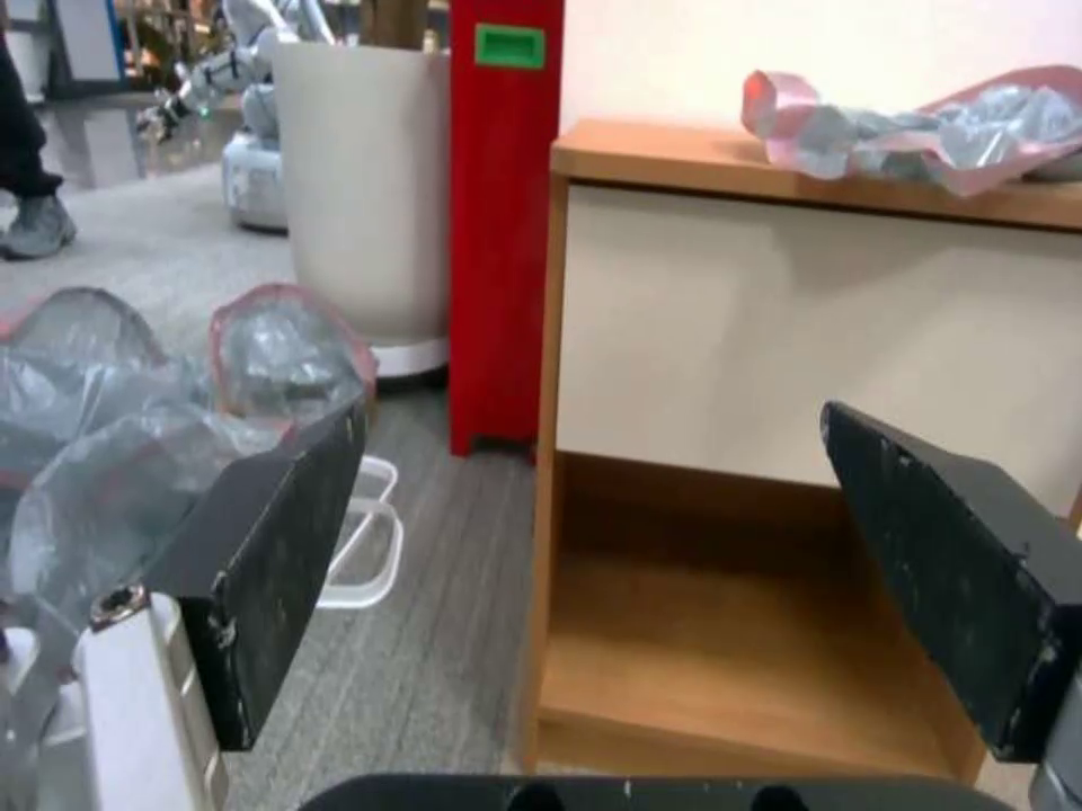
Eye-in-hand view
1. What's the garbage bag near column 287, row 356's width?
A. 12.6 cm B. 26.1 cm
B
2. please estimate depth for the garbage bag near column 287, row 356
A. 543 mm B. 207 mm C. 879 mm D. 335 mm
C
